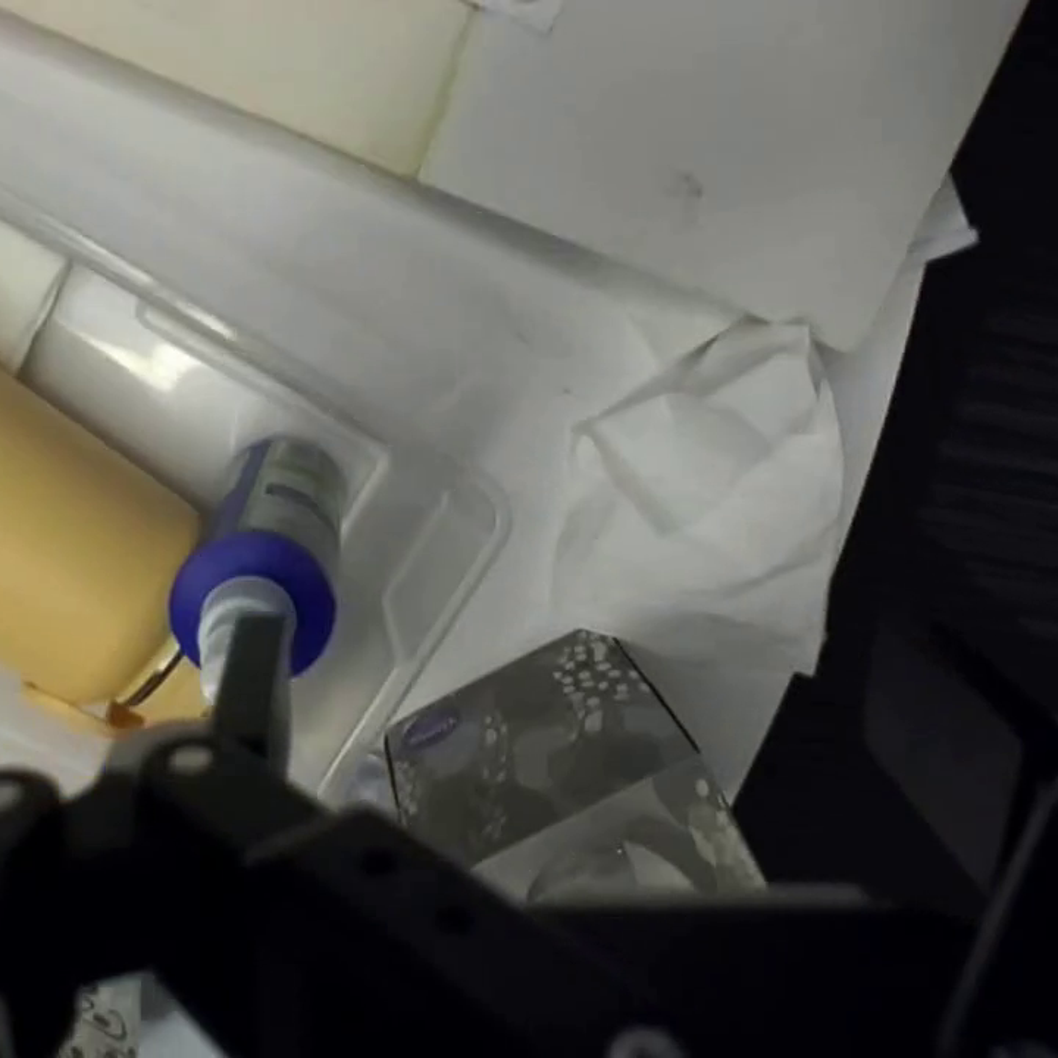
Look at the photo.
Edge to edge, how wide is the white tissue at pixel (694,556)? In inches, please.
4.4
